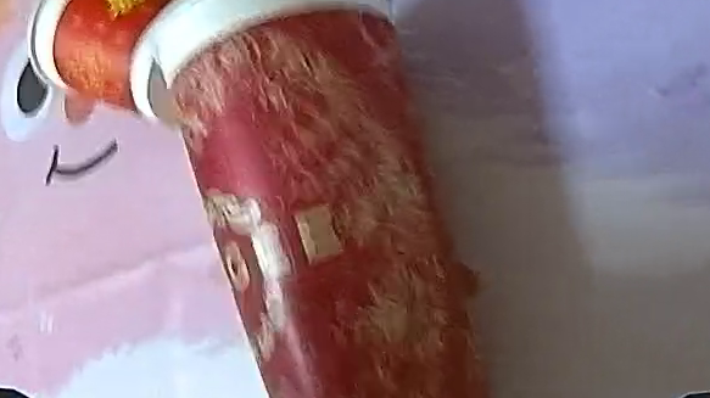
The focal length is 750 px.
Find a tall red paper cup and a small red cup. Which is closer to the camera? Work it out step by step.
Tall red paper cup: at (274, 59), depth: about 21.1 cm
Small red cup: at (91, 20), depth: about 29.6 cm
Depths: 21.1 < 29.6
Closer to the camera: tall red paper cup
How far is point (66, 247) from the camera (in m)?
0.372
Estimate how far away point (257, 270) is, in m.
0.214
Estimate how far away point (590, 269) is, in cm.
22.5
